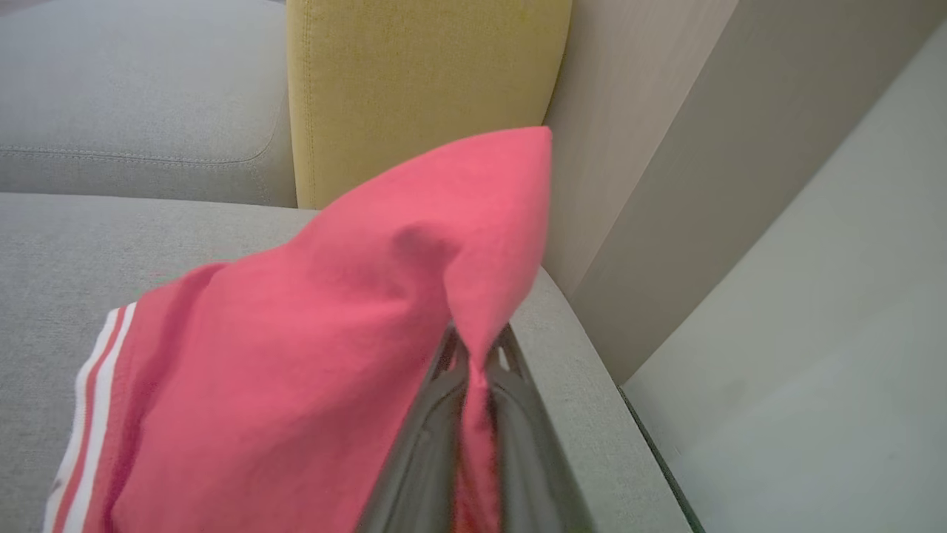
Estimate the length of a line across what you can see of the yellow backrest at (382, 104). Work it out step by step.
Real size ~ 29.6 cm
Edge pixels: (290, 104), (547, 104)
Size in pixels = 547 - 290 = 257 px
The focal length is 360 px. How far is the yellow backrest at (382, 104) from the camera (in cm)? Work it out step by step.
Depth = focal length * real size / size in pixels = 360 * 29.6 / 257 = 41.5 cm
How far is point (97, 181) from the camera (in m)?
0.407
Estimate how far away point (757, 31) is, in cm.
26.5
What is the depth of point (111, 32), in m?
0.611
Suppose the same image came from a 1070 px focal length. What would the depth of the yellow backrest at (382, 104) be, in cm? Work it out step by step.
Depth = focal length * real size / size in pixels = 1070 * 29.6 / 257 = 123.2 cm
